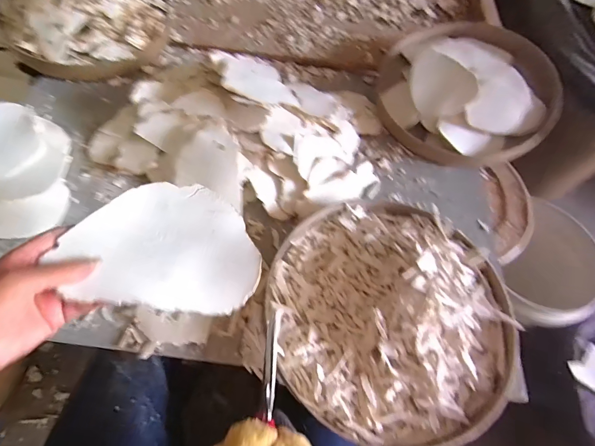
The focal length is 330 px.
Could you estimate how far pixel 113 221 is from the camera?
1.061 ft

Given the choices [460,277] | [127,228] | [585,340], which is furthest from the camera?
[585,340]

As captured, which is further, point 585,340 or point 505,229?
point 585,340

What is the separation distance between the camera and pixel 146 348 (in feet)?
1.33

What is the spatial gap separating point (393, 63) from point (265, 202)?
1.306ft

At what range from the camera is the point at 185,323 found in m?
0.41

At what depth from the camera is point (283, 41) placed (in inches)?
27.37

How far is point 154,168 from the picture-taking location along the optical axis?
0.51 m

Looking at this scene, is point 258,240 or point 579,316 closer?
point 258,240

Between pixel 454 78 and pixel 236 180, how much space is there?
1.293 ft

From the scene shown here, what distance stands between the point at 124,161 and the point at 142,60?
250 mm

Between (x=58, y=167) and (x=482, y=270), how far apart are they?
0.61m

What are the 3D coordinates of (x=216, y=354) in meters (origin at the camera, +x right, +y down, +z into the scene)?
(-0.101, 0.164, 0.412)

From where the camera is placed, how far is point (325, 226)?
483 millimetres

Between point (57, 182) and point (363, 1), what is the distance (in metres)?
0.72

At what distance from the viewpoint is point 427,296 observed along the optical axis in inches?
15.19

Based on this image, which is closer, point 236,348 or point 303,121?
point 236,348

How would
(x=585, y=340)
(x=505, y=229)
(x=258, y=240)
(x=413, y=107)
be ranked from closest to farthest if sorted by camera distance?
(x=258, y=240) → (x=505, y=229) → (x=413, y=107) → (x=585, y=340)

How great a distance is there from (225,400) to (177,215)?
1.732ft

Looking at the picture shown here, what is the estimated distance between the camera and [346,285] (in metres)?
0.42

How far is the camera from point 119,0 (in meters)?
0.59

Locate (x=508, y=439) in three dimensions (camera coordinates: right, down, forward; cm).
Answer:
(47.9, 49.1, 75.1)

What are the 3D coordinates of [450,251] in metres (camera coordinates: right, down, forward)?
(0.205, 0.038, 0.444)
